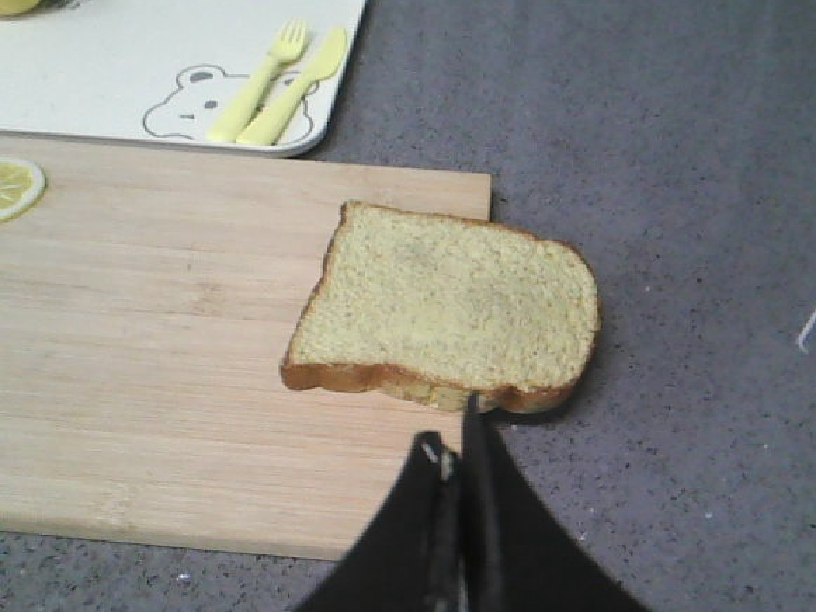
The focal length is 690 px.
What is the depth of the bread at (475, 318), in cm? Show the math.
Physical size ≈ 13.8 cm
Edge pixels: (313, 292), (594, 338)
Size in the image = sqrt((594 - 313)^2 + (338 - 292)^2) = 285 px
Distance from the camera = focal length * physical size / size in the image = 690 * 13.8 / 285 = 33.4 cm
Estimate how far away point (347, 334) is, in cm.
32.3
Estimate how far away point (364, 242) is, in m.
0.364
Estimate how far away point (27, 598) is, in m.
0.274
